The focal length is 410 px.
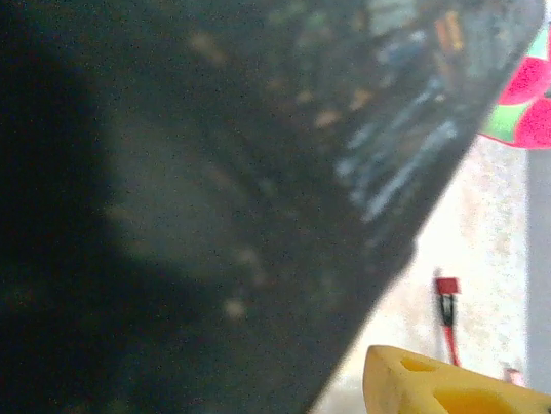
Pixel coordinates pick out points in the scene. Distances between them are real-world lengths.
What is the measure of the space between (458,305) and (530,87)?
153mm

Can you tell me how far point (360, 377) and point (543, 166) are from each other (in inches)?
21.87

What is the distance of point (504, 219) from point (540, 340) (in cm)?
20.9

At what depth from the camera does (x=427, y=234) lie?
0.263 metres

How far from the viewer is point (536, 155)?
61.1 centimetres

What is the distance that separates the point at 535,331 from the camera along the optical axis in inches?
20.73

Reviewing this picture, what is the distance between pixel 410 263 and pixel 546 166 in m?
0.481

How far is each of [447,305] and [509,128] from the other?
0.442ft

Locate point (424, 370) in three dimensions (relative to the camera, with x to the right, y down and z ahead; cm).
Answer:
(2.9, 3.2, 7.8)

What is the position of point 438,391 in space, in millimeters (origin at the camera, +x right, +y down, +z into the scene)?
(29, 32, 71)

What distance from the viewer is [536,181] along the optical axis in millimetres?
597

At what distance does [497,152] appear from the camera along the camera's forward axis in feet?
1.380

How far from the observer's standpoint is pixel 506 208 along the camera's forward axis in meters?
0.435

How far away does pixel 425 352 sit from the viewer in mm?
247

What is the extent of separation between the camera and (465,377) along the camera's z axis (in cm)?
7.5

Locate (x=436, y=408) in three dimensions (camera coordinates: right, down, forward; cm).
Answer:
(2.6, 3.2, 6.4)

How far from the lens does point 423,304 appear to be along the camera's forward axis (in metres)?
0.250
